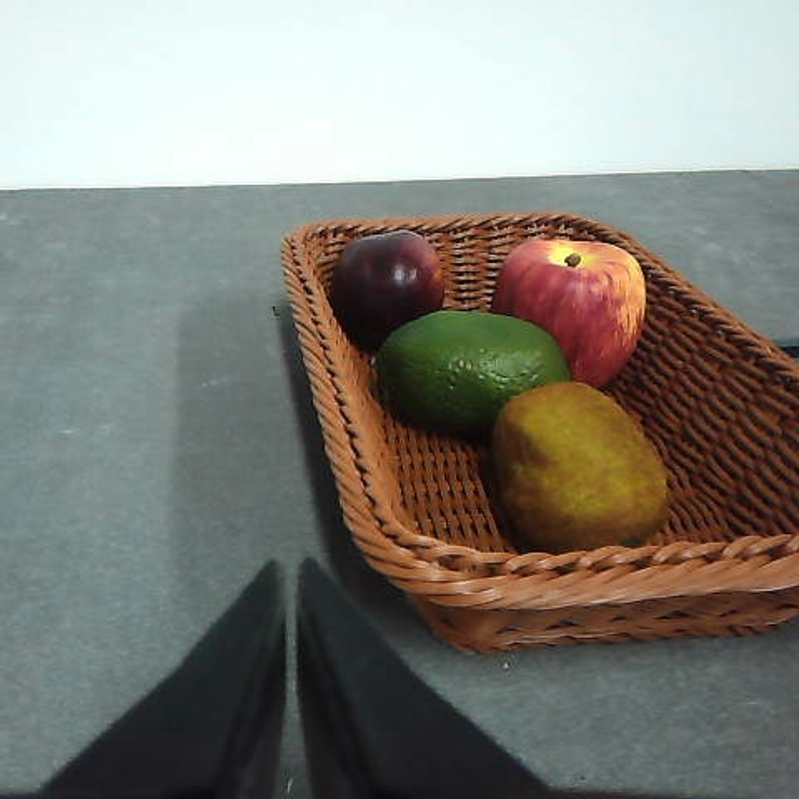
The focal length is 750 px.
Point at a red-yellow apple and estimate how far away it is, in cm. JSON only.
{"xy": [573, 302], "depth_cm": 34.0}
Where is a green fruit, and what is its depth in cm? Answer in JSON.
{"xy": [471, 368], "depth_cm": 31.4}
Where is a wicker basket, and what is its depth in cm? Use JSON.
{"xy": [411, 550], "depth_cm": 21.5}
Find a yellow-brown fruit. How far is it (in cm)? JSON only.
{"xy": [576, 465], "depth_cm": 26.1}
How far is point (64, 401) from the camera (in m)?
0.388
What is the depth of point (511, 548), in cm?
28.8
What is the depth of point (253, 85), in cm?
66.3
